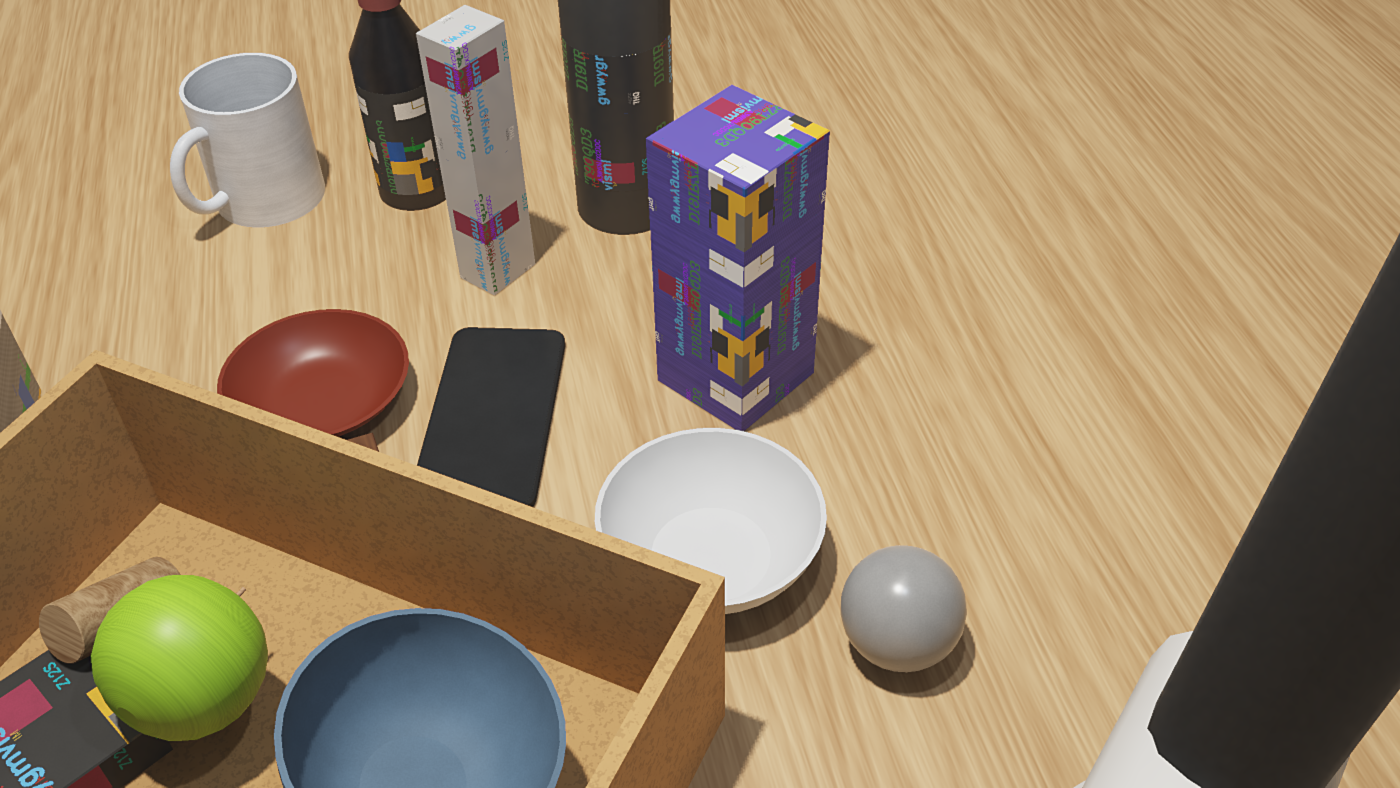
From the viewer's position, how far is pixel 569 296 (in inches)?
37.20

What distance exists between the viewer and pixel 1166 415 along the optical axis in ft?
2.805

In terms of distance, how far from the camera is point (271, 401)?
2.848 feet

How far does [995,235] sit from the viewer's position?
0.988 meters

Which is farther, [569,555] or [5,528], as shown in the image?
[5,528]

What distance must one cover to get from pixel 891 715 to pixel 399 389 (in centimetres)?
36.9

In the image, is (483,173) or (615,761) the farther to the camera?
(483,173)

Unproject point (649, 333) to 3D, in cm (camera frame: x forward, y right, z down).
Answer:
(91.6, -3.5, -4.2)

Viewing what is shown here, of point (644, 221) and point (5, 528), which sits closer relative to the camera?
point (5, 528)

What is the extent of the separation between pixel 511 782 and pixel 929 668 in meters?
0.234

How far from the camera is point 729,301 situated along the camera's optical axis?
778 millimetres

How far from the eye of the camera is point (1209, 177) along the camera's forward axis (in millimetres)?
1036

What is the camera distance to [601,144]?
0.940m

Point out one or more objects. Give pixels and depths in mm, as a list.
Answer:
- box [478,145]: 862 mm

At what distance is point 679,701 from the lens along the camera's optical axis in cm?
60.8

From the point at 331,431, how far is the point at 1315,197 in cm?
74.4

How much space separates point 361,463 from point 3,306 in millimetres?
431

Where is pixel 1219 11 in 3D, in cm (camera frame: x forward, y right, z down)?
(121.6, 47.4, -34.9)
